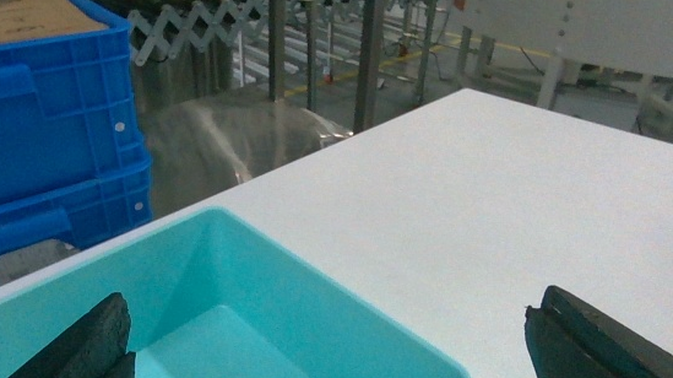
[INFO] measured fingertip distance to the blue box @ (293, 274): 24.8 centimeters.
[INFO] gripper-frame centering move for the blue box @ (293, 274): 0.7 centimeters left, 15.7 centimeters down.
